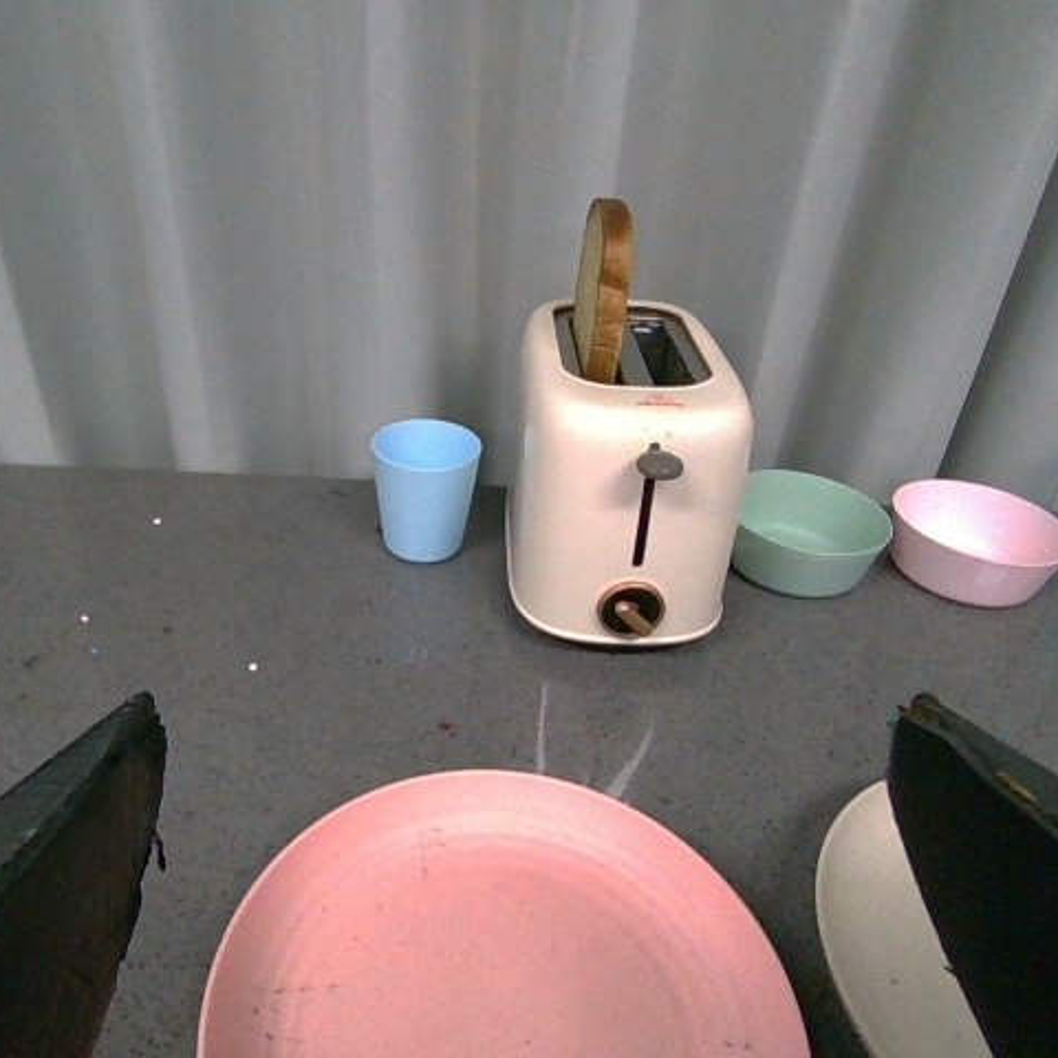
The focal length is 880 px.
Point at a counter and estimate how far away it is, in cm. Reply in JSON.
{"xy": [71, 596], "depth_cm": 59.3}
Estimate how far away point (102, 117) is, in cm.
60.7
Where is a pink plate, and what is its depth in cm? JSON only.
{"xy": [499, 929], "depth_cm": 39.2}
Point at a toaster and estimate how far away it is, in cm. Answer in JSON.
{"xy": [627, 474], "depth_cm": 48.4}
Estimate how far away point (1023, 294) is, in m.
0.655
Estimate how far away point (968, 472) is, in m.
0.736
